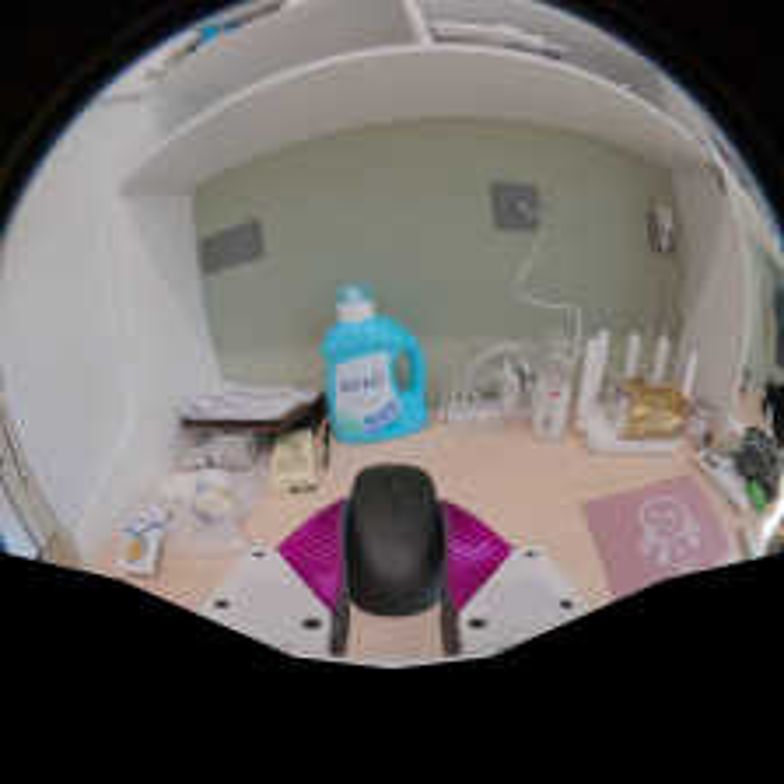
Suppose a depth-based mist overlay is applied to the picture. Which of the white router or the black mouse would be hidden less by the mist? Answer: The black mouse
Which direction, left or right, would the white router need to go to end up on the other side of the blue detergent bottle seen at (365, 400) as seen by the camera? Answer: Left
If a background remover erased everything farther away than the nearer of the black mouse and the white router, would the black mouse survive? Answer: Yes
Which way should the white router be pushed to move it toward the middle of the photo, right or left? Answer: Left
